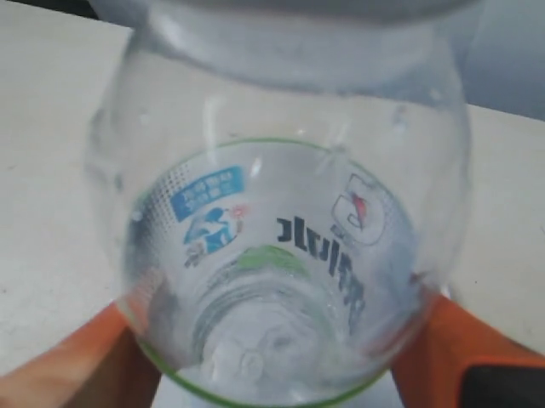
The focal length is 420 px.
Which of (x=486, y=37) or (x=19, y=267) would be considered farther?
(x=486, y=37)

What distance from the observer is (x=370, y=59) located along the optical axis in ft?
1.36

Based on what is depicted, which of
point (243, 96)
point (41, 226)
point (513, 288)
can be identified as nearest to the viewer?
point (513, 288)

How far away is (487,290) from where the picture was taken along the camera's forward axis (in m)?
0.28

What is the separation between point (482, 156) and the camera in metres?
0.36

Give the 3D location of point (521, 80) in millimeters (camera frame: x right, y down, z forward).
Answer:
(246, -105, 416)

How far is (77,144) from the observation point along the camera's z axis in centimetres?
38.7

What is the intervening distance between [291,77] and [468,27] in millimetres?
176

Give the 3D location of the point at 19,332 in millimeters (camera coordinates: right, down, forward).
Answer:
(-161, 93, 270)

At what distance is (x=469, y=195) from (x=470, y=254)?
0.182 feet

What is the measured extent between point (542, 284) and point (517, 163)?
0.11 m

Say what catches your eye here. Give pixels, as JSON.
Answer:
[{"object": "water bottle", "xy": [281, 246]}]

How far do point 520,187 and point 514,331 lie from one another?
0.415 feet

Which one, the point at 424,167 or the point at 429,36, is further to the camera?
the point at 429,36

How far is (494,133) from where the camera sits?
38.0 cm

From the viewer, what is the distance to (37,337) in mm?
268

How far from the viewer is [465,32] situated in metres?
0.41

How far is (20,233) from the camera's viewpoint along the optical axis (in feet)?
1.06
